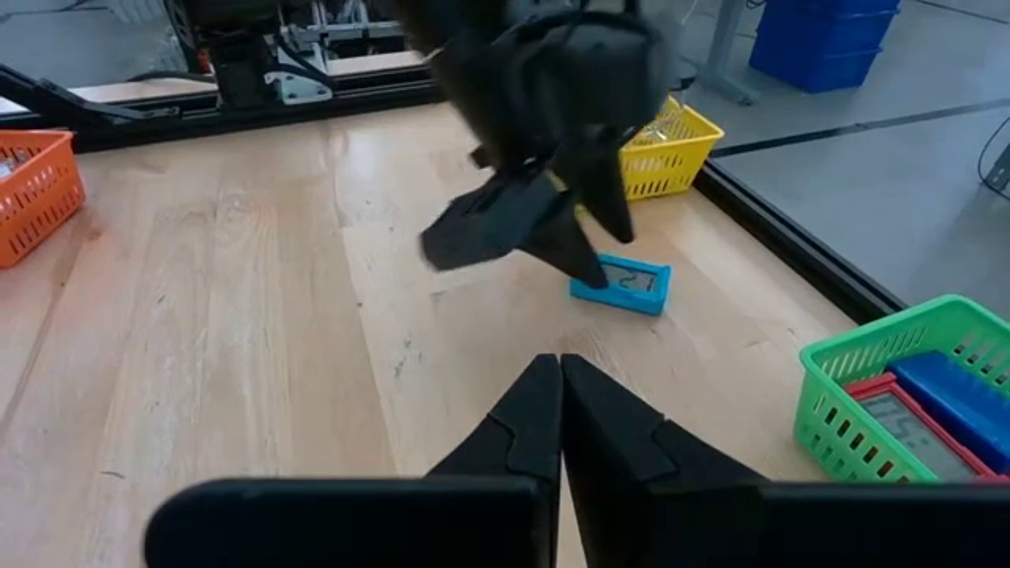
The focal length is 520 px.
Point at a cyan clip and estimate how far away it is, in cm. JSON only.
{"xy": [622, 283], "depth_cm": 33.8}
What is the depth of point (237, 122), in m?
0.53
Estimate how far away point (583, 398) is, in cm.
8.4
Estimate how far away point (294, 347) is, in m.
0.31
